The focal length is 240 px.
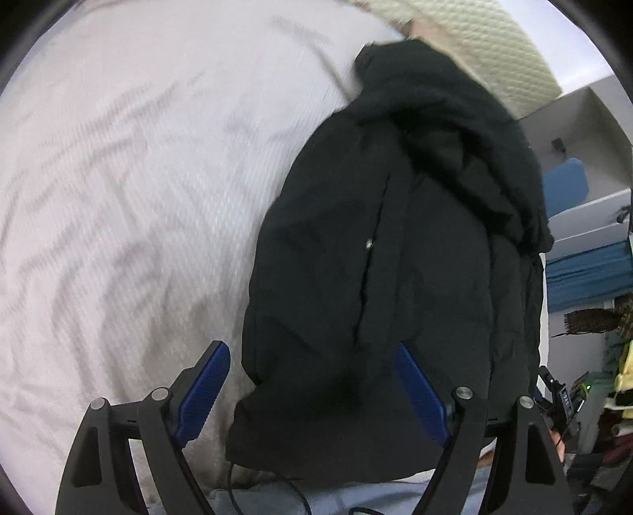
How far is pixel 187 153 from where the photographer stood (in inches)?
7.24

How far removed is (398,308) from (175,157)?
0.779 ft

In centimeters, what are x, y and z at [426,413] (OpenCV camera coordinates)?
(4.2, 5.1, 7.3)

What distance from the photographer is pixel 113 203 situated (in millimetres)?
148

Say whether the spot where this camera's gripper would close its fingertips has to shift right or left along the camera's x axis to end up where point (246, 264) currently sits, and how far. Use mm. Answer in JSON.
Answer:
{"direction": "left", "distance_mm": 53}

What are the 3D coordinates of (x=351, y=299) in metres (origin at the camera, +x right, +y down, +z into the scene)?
(0.027, 0.016, 0.171)

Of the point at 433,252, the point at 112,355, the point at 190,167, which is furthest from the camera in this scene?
the point at 433,252

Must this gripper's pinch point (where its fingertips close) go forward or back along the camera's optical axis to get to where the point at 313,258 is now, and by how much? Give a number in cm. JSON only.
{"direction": "forward", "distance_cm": 3.3}

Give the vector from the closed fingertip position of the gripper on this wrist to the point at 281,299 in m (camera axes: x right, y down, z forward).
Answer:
(-0.020, -0.021, 0.019)

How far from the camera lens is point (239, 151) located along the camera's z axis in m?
0.20

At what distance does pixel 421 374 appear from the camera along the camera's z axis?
0.08m

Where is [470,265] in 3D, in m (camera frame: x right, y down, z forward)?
(0.182, -0.012, 0.238)

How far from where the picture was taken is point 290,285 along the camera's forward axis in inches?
6.03

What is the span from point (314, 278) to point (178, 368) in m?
0.12

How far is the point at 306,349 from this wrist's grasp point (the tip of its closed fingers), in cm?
2.1

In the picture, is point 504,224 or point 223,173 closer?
point 223,173

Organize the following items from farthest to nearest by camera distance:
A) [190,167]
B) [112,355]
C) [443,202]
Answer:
[443,202] → [190,167] → [112,355]

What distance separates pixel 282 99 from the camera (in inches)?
9.02

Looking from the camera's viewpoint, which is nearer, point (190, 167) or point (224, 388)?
point (224, 388)

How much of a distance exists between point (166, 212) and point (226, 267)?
72 mm

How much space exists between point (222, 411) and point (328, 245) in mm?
149

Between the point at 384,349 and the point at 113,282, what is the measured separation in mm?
211

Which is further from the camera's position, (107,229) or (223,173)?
(223,173)

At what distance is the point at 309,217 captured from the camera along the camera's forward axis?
6.49 inches

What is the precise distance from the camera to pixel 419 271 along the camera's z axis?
0.20m

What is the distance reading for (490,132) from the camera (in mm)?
183

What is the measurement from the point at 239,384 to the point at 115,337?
0.339ft
